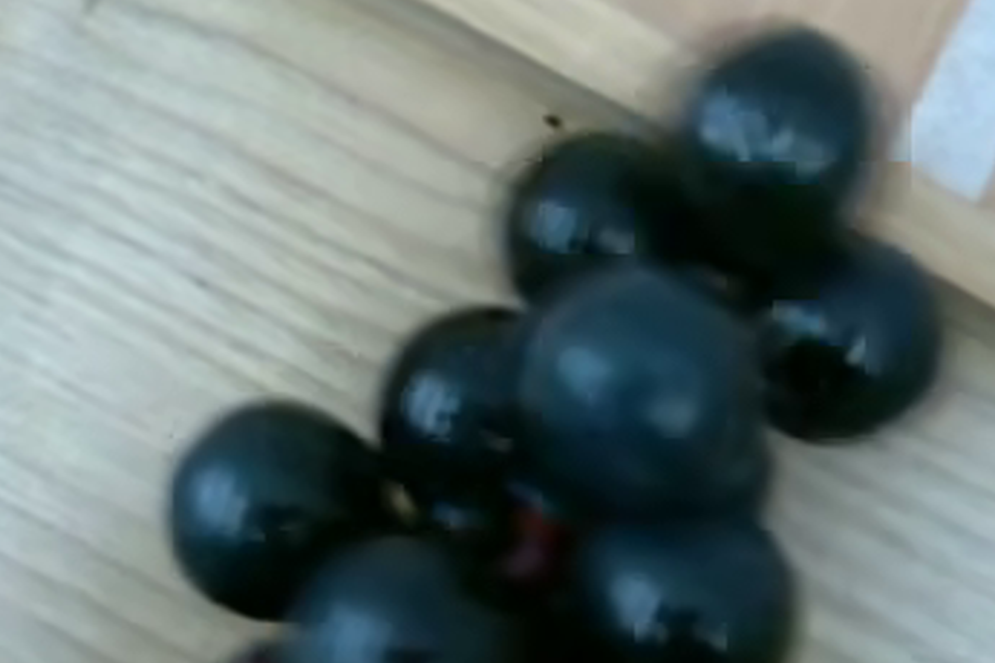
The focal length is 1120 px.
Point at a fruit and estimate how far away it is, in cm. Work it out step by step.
Pixel: (275, 485)
Endpoints: (186, 571), (348, 431)
Size in the image = √((348 - 186)² + (571 - 431)²) = 214 px
Physical size ≈ 1.9 cm
Depth = focal length · physical size / size in the image = 1120 · 1.9 / 214 = 9.9 cm
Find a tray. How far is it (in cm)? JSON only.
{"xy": [116, 165], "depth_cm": 12.6}
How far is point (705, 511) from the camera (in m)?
0.090
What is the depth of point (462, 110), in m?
0.124
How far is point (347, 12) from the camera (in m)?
0.123
